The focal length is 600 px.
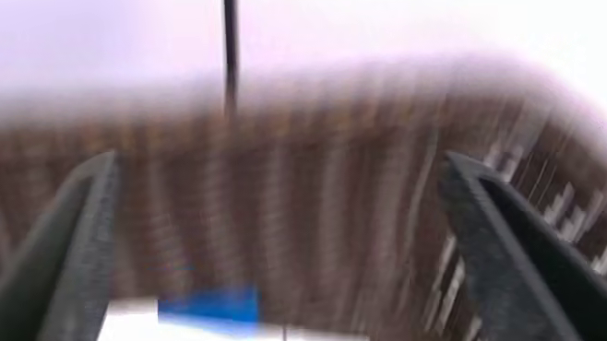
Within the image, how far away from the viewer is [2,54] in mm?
174

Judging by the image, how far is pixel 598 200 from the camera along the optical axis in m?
0.196

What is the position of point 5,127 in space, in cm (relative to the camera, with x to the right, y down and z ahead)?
(-10.1, -1.5, 19.1)

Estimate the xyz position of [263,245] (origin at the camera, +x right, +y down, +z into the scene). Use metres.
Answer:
(-0.016, 0.029, 0.231)

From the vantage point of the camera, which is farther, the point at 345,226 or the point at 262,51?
the point at 345,226

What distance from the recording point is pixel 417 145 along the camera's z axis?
215mm

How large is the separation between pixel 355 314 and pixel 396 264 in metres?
0.030

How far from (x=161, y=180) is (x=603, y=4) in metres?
0.156

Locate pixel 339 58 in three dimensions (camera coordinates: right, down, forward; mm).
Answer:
(11, -37, 201)

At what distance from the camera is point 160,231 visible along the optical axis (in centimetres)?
21.4

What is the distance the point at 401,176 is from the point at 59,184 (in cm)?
12.1

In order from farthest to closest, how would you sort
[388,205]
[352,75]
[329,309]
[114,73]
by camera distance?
1. [329,309]
2. [388,205]
3. [352,75]
4. [114,73]

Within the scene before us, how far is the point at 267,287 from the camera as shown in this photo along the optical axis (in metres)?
0.245

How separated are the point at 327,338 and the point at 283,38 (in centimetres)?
13.2

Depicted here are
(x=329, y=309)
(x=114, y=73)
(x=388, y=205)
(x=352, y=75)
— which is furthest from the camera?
(x=329, y=309)

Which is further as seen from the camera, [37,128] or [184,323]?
[184,323]

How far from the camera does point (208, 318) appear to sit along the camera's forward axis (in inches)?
9.74

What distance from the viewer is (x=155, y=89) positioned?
19.4cm

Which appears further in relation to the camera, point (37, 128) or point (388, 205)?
point (388, 205)

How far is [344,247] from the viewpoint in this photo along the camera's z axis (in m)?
0.244

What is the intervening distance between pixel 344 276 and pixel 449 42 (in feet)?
0.340

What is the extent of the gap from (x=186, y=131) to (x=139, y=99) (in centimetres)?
1.9

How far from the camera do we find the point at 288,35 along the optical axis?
7.53 inches
